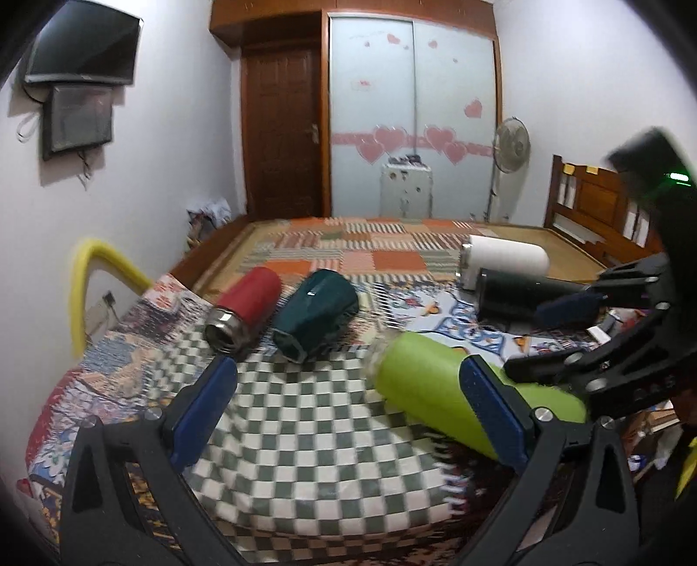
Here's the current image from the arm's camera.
Query: I want to know how far the dark teal cup is from the camera. Reply in plain English.
Result: The depth of the dark teal cup is 0.246 m.
Query: How broad is the dark teal cup? Reply in plain English.
Result: The real-world width of the dark teal cup is close to 0.064 m.
Query: How long is the dark teal cup in actual size? Reply in plain English.
Result: The real-world length of the dark teal cup comes to approximately 0.099 m.
